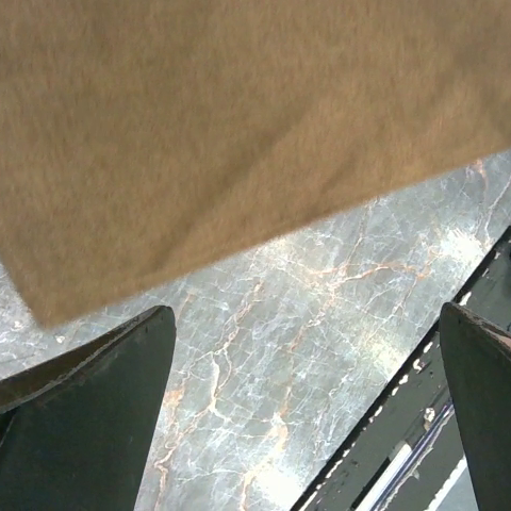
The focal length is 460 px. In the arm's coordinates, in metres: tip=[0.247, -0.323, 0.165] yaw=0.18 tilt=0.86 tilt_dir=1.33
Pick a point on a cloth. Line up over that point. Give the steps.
Cloth: at (163, 128)
Spot straight below the gripper: (200, 261)
Gap right in the picture ≈ -0.020 m
Gap up in the picture ≈ 0.080 m
Picture right, in the arm's axes = (cos(yaw), sin(yaw)) = (cos(0.18), sin(0.18)) = (0.984, 0.179)
Picture up, in the arm's axes = (-sin(yaw), cos(yaw)) = (-0.179, 0.984)
Move = gap right × picture right + gap up × picture up = -0.020 × (0.984, 0.179) + 0.080 × (-0.179, 0.984) = (-0.034, 0.075) m
New position = tip + move = (0.247, -0.323) + (-0.034, 0.075) = (0.213, -0.248) m
Length of the move = √((-0.034)² + 0.075²) = 0.082 m
Lined up before the move (within 0.02 m)? 0.082 ≥ 0.02, so no
